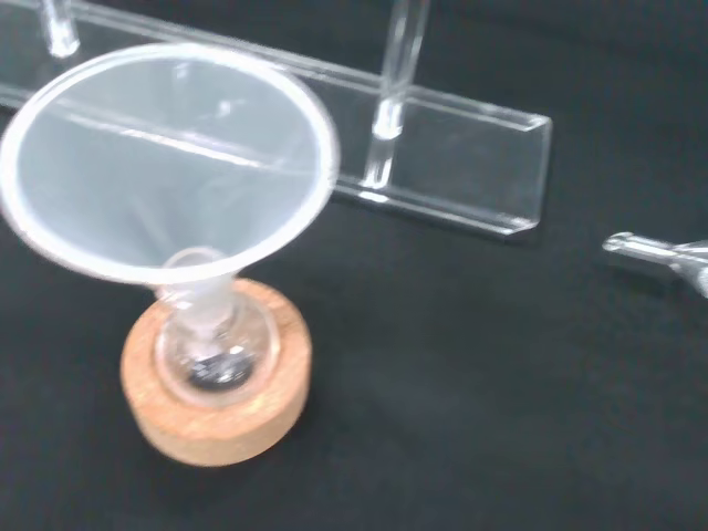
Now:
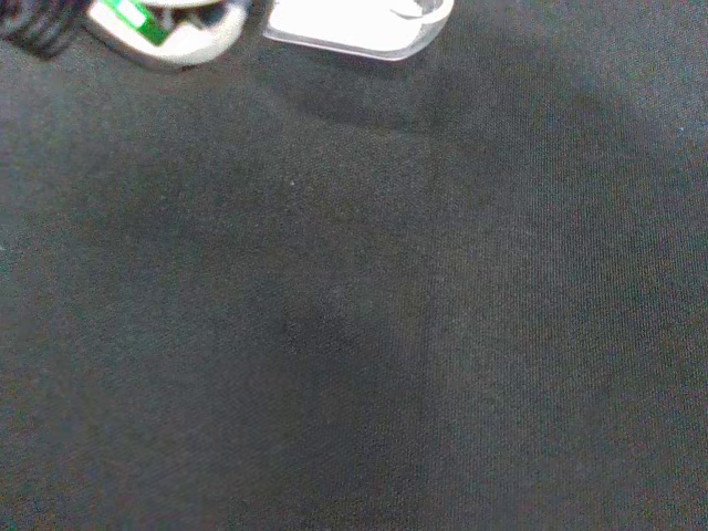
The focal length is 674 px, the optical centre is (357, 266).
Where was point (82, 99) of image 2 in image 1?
[638, 310]
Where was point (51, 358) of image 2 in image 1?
[667, 430]
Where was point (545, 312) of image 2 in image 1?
out of view
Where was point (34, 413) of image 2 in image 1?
[669, 453]
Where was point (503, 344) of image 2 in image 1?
out of view
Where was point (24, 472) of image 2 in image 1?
[674, 478]
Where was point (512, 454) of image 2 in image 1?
out of view
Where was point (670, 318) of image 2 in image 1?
out of view
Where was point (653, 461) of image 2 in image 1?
out of view
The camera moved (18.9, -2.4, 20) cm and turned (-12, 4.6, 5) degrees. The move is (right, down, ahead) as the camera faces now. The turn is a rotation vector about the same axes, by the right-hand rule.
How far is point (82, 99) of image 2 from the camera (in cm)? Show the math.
In image 1: (638, 310)
Lens distortion: small
Corrected for the turn = (638, 310) rotated by (12, -4.6, -5) degrees = (576, 147)
Parallax in x = 576 − 82 = 494 px
Pixels from centre = 576 − 357 = 219 px
Depth = (focal length × move right − pixels from centre × move ahead) ÷ parallax = (674 × 18.9 − 219 × 20) ÷ 494 = (12738.6 − 4380) ÷ 494 = 8358.6 ÷ 494 = 16.9 cm
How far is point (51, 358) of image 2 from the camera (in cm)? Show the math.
In image 1: (667, 430)
Lens distortion: small
Corrected for the turn = (667, 430) rotated by (12, -4.6, -5) degrees = (603, 259)
Parallax in x = 603 − 51 = 552 px
Pixels from centre = 603 − 357 = 246 px
Depth = (focal length × move right − pixels from centre × move ahead) ÷ parallax = (674 × 18.9 − 246 × 20) ÷ 552 = (12738.6 − 4920) ÷ 552 = 7818.6 ÷ 552 = 14.2 cm
